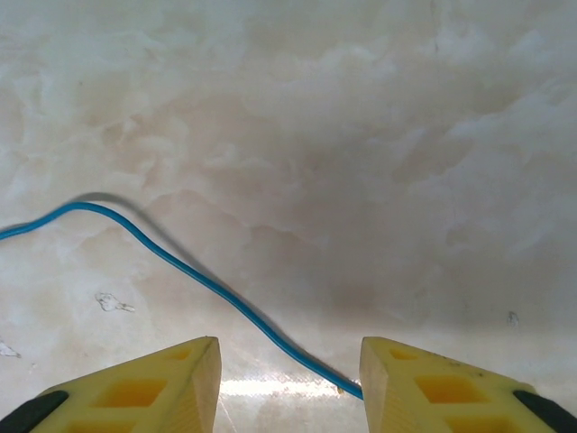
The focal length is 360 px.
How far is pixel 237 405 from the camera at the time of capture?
0.137 meters

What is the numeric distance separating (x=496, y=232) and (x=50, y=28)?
0.188 meters

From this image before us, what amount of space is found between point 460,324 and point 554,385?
3.9cm

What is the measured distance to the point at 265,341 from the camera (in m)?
0.135

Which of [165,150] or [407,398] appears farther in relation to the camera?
[165,150]

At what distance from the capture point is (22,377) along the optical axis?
146mm

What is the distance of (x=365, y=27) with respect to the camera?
127 mm

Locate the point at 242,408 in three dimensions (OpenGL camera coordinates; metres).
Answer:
(-0.018, -0.073, -0.137)

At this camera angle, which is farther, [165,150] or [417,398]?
[165,150]

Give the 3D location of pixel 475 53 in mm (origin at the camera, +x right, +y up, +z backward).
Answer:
(66, 59, -124)

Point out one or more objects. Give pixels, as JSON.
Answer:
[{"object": "short blue wire", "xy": [216, 289]}]

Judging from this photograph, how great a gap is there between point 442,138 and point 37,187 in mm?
159

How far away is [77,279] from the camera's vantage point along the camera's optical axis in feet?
0.467

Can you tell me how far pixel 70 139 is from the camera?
0.460 feet

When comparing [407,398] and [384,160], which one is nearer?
[407,398]

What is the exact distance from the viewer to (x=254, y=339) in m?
0.136

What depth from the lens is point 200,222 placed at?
13.6 centimetres

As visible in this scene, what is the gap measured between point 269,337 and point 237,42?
111 millimetres
